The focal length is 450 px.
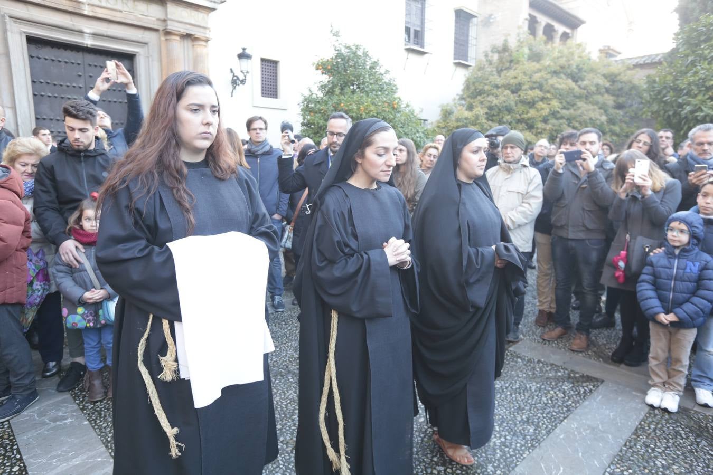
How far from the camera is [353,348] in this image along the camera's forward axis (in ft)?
7.73

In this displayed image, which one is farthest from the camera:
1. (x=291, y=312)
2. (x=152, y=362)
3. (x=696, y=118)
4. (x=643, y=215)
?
(x=696, y=118)

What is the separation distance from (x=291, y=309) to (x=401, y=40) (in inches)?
448

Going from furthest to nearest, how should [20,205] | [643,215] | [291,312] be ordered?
1. [291,312]
2. [643,215]
3. [20,205]

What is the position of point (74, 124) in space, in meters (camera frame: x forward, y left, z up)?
(3.35, 2.12, 0.85)

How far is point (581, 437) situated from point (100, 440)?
3292 mm

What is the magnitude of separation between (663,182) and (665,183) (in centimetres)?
2

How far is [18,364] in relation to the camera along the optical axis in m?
3.30

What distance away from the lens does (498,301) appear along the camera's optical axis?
2975 millimetres

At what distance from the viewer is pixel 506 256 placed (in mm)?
2771

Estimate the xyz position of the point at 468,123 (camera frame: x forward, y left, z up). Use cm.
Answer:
(1409, -354, 359)

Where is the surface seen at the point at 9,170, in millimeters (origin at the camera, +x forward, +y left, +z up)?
(3189, 2481, 477)

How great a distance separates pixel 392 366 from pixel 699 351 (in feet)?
9.98

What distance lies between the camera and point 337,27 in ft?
39.1

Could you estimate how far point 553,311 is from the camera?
208 inches

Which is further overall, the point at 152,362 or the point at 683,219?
the point at 683,219

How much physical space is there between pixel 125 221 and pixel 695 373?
440cm

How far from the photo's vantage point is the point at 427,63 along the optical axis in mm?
15242

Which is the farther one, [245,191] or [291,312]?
[291,312]

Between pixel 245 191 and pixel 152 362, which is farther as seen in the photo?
pixel 245 191

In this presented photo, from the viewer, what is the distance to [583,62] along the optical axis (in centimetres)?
1483

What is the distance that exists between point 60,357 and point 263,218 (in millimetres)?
2983

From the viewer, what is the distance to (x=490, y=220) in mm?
2963
